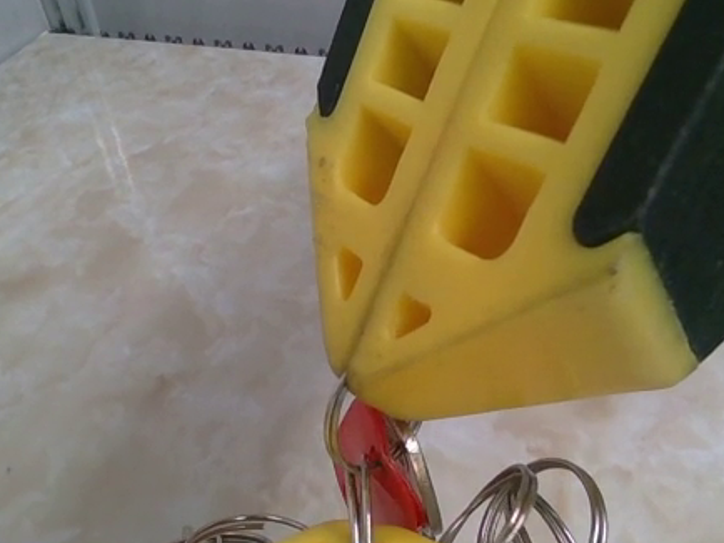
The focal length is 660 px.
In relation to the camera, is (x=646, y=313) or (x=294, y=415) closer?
(x=646, y=313)

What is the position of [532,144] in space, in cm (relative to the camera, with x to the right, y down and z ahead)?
(1.7, -1.2, 6.5)

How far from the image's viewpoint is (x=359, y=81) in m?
0.08

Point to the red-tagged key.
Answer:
[382, 473]

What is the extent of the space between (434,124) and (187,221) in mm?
373

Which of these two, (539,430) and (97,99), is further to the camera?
(97,99)

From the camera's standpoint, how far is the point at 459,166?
0.232 feet

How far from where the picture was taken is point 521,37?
67 millimetres

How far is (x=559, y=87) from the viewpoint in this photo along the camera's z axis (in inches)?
2.64

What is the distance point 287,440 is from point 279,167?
232 mm

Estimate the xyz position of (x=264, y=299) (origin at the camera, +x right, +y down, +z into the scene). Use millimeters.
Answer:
(-55, 16, 369)

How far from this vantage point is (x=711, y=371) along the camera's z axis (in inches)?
12.50

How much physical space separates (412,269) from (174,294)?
1.056 feet

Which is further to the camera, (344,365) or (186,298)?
(186,298)

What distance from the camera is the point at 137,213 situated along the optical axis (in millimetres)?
437

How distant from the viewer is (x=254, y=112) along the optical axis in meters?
0.54

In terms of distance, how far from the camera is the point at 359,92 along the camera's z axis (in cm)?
8.4

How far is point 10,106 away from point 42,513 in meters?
0.41
